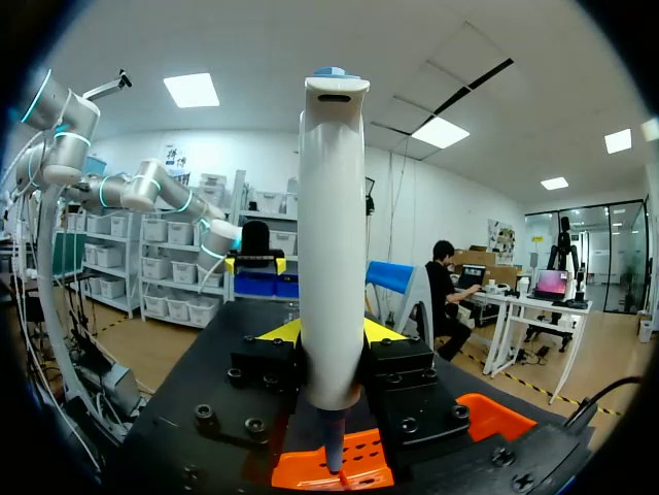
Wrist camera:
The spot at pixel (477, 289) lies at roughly 170 centimeters from the camera.
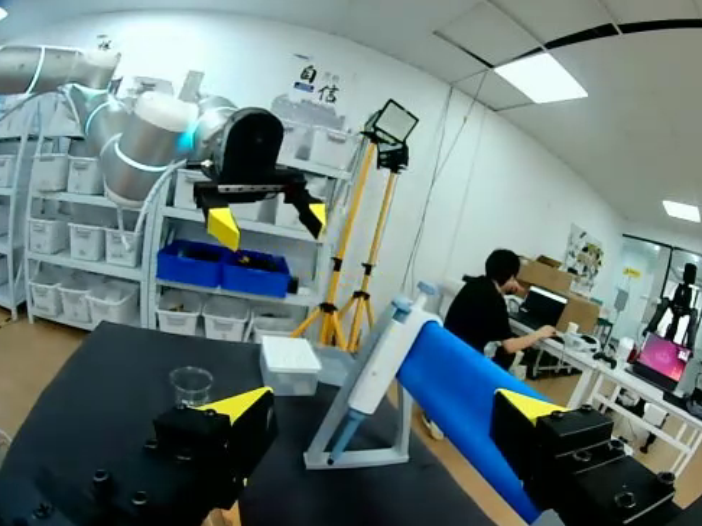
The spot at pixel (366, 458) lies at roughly 39 centimeters from the camera.
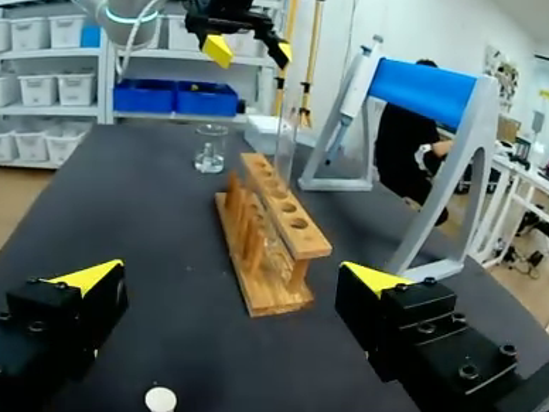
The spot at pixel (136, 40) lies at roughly 45 centimeters from the camera.
